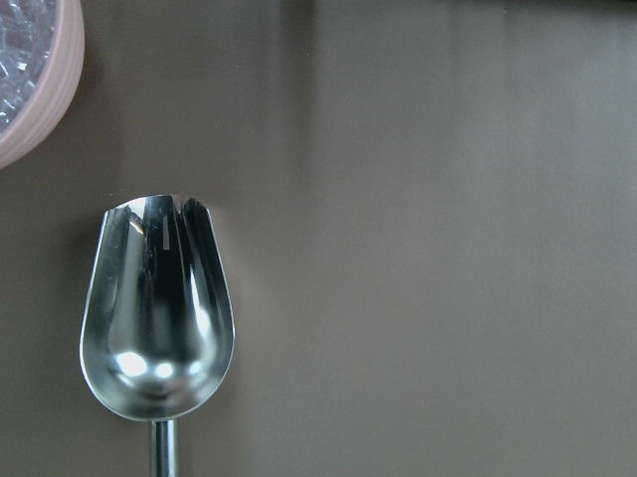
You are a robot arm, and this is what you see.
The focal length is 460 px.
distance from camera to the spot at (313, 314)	0.339 m
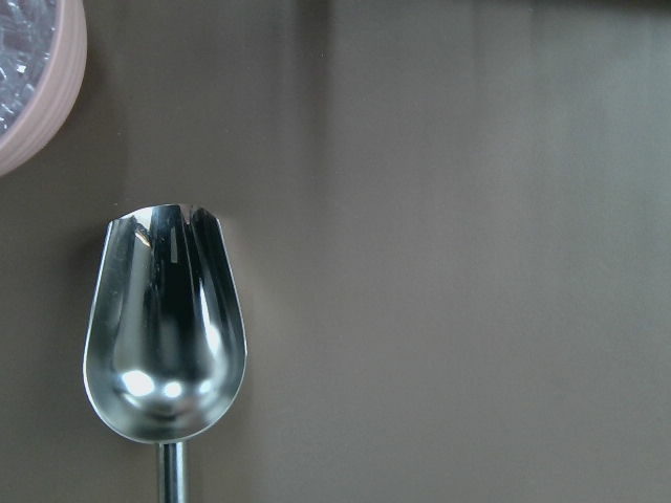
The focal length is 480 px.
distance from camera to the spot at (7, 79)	0.269 m
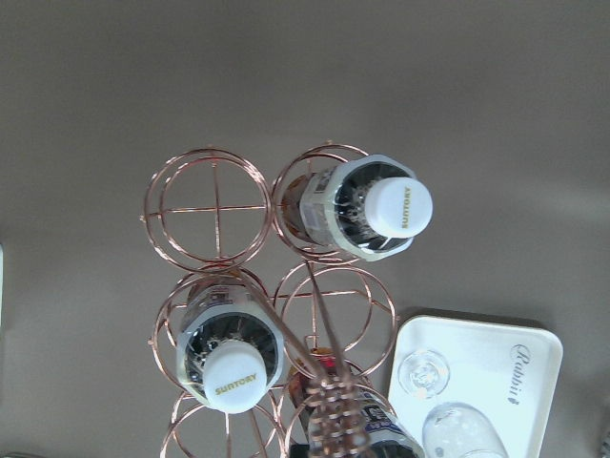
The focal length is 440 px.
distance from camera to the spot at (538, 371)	0.618 m
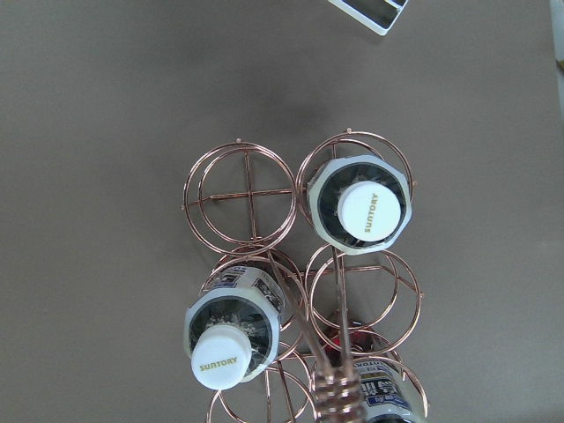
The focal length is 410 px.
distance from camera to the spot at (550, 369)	0.444 m
